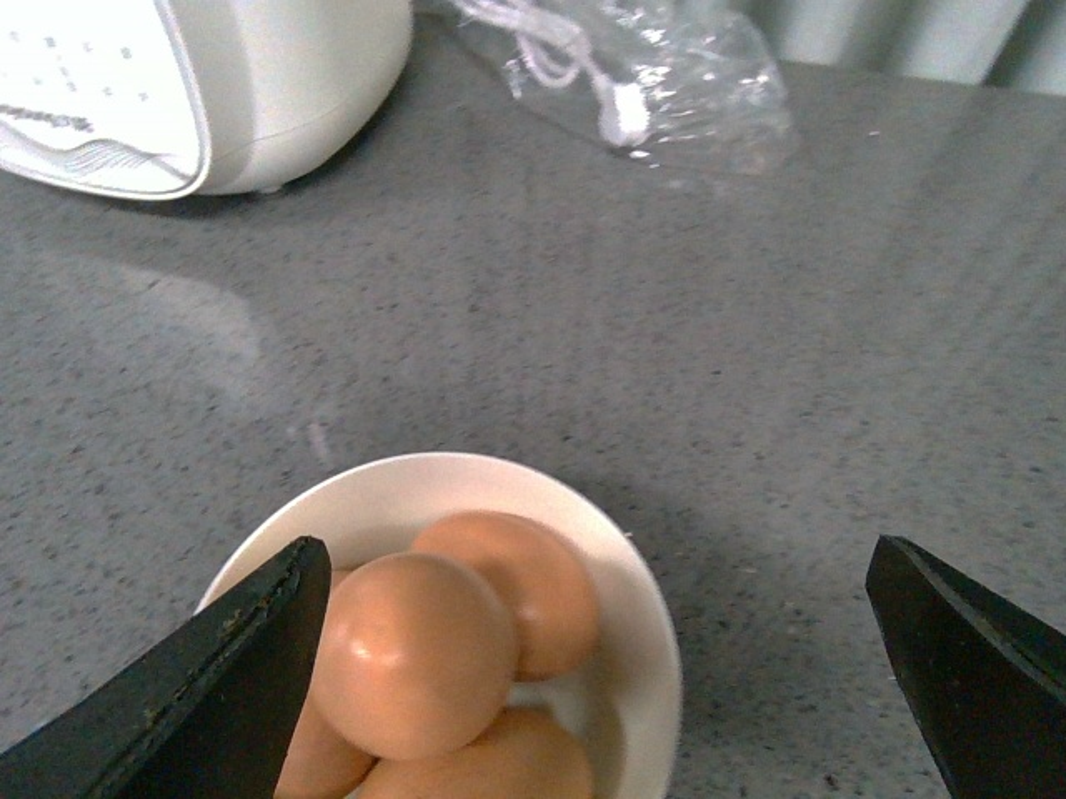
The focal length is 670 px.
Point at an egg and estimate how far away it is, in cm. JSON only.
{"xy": [527, 561], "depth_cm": 17.3}
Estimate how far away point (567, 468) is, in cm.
24.3
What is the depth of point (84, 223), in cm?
32.2
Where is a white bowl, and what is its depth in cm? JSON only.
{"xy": [620, 703], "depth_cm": 16.6}
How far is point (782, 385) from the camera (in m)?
0.273
